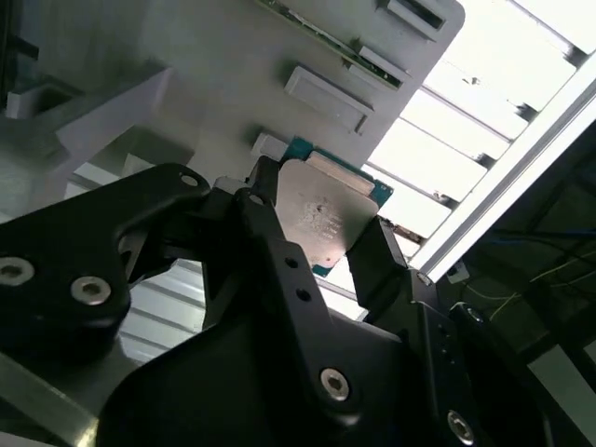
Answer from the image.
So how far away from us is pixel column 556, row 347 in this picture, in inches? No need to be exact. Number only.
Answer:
60
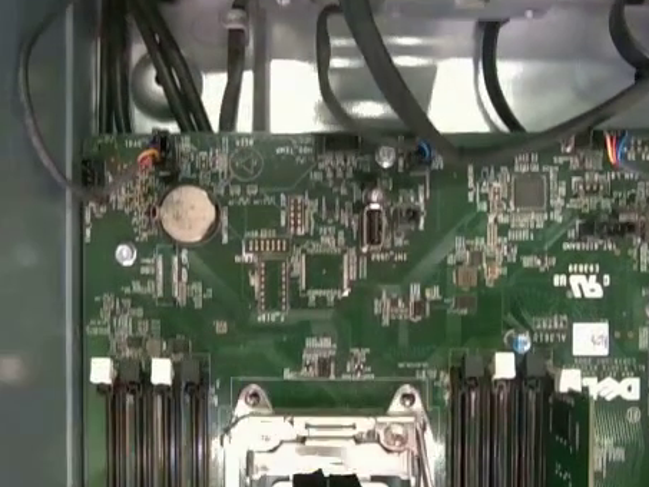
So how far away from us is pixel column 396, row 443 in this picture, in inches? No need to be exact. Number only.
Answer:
8
